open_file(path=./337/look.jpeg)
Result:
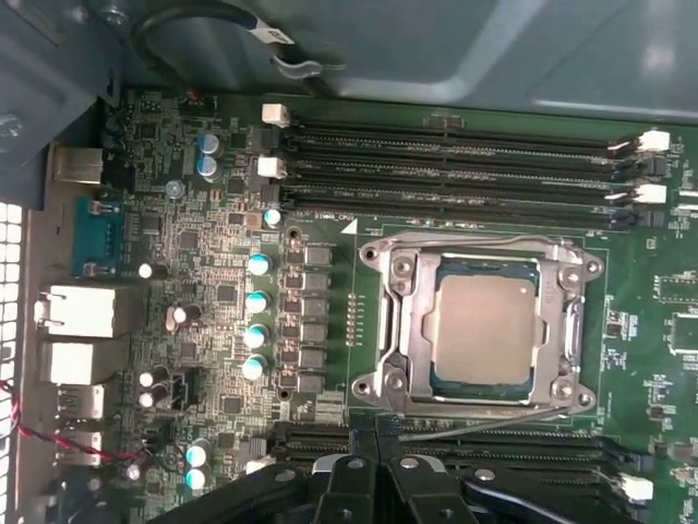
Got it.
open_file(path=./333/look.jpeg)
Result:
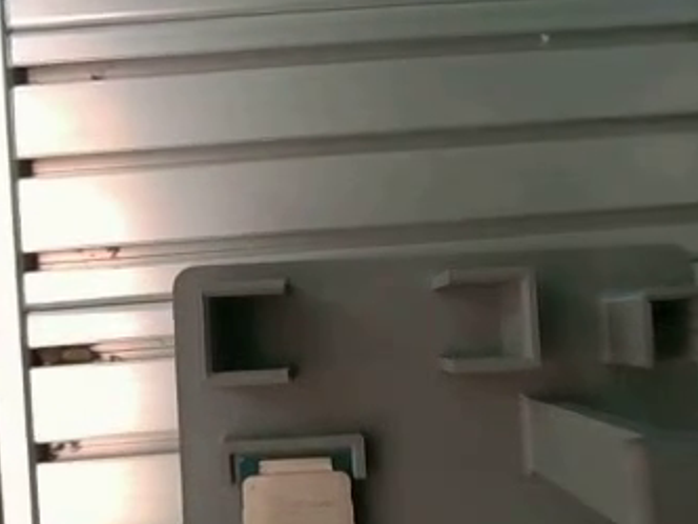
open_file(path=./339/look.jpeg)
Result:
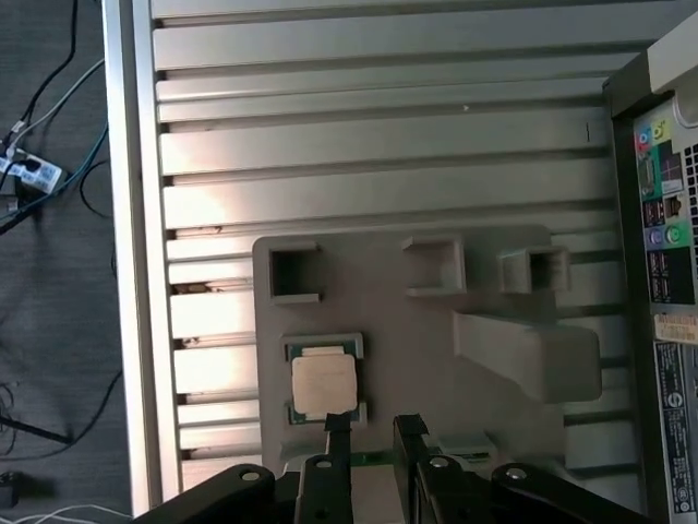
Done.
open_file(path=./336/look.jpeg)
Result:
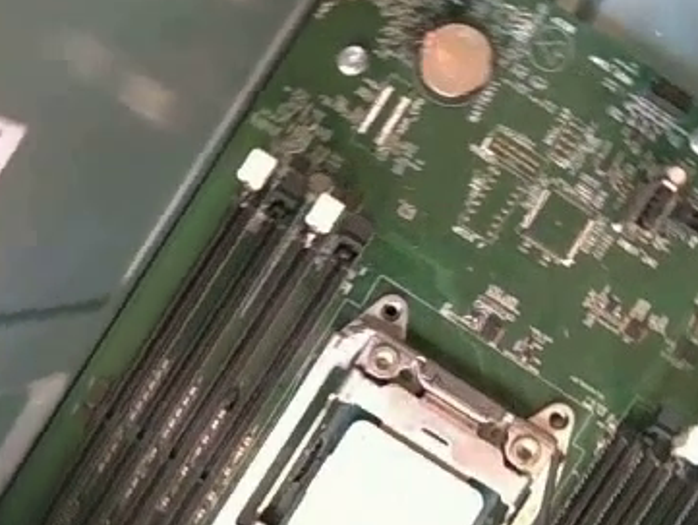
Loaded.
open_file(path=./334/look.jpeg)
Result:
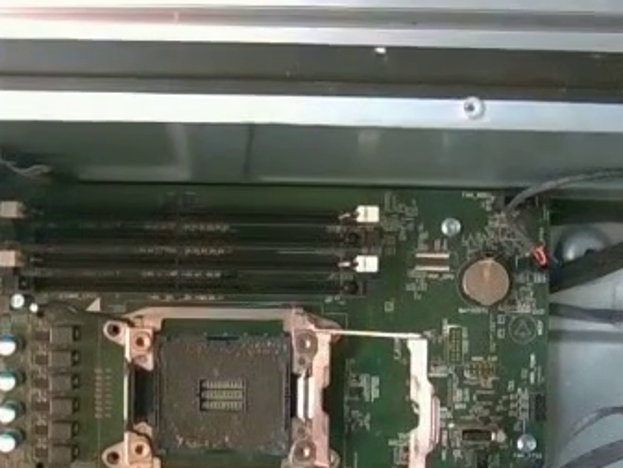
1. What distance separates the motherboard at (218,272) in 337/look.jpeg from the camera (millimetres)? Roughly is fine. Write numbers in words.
one hundred eighty-one millimetres
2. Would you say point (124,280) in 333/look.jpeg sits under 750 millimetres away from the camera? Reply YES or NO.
YES
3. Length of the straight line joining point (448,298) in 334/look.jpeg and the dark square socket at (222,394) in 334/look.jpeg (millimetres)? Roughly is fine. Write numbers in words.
one hundred eight millimetres
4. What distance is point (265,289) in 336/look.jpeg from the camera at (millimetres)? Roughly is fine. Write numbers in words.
two hundred thirteen millimetres
